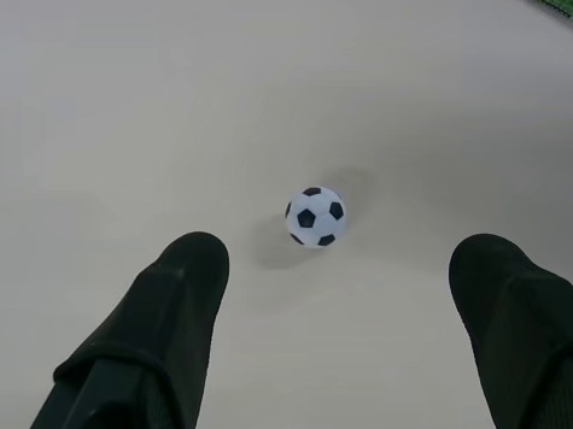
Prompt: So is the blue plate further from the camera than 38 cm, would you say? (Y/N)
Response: I don't see any blue plate in this image.

Prompt: Point to the ball.
Response: 315,216

Prompt: Using depth, how far is point 223,266 from point 232,215?
Response: 10 cm

Prompt: i need the depth for point 484,258
Response: 9 cm

